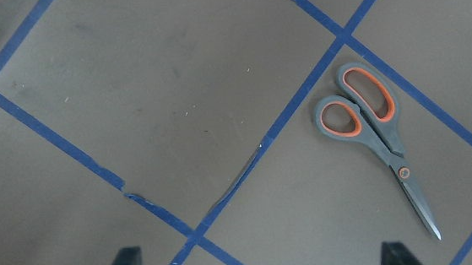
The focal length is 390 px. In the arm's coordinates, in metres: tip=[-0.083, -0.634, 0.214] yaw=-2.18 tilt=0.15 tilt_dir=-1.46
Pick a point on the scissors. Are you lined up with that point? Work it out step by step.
Scissors: pixel (375, 131)
Where the gripper would land: (218, 172)
Gap right in the picture: about 0.151 m
Gap up in the picture: about 0.036 m
Picture right, in the arm's axes = (cos(yaw), sin(yaw)) = (cos(-2.18), sin(-2.18)) = (-0.572, -0.820)
Picture up, in the arm's axes = (-sin(yaw), cos(yaw)) = (0.820, -0.572)
Move = gap right * picture right + gap up * picture up = 0.151 * (-0.572, -0.820) + 0.036 * (0.820, -0.572) = (-0.057, -0.144) m
Target = tip + move = (-0.083, -0.634) + (-0.057, -0.144) = (-0.140, -0.778) m
Distance to move = sqrt((-0.057)^2 + (-0.144)^2) = 0.155 m
Lined up (within 0.02 m)? 0.155 >= 0.02, so no
